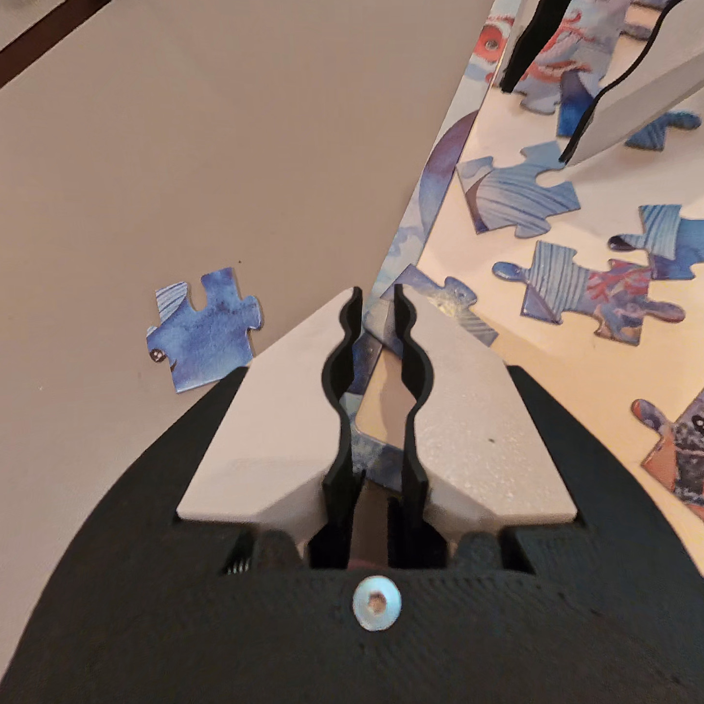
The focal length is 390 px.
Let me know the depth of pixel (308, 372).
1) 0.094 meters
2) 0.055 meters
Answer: 1)
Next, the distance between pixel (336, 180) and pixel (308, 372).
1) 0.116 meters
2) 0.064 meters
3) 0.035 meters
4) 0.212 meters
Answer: 1)
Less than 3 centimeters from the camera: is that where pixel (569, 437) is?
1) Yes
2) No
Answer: 2)
